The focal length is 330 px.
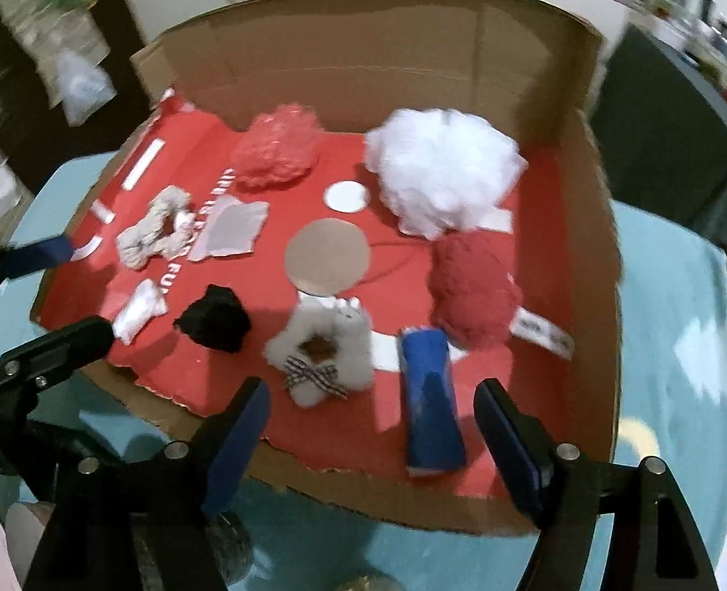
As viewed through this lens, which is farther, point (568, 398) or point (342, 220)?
point (342, 220)

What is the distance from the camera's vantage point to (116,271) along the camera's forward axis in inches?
8.64

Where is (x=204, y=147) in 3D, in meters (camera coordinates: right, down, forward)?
(-0.155, -0.143, 0.274)

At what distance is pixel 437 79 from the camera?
0.204m

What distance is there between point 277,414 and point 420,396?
78mm

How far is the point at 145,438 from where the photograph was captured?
0.174 m

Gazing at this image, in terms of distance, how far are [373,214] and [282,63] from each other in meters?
0.152

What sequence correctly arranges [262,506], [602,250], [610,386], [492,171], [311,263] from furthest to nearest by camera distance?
[311,263] → [492,171] → [262,506] → [602,250] → [610,386]

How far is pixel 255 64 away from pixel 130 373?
0.855ft

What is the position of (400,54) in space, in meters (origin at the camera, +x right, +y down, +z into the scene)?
(0.025, -0.173, 0.194)

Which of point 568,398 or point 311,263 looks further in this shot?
point 311,263

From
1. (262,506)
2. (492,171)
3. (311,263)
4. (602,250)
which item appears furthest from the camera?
(311,263)

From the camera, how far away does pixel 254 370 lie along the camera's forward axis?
184mm

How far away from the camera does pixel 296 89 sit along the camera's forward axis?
0.242 m

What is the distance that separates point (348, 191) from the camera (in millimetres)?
240

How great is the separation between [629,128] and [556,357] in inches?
35.59

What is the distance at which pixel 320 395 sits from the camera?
166 mm

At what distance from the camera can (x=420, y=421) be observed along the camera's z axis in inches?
5.88

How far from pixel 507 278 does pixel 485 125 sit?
93mm

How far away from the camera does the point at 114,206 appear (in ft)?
0.742

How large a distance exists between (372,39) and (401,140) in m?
0.095

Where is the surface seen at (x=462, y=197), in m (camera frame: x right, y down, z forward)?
(0.056, -0.055, 0.176)

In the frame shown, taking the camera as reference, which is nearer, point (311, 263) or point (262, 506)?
point (262, 506)
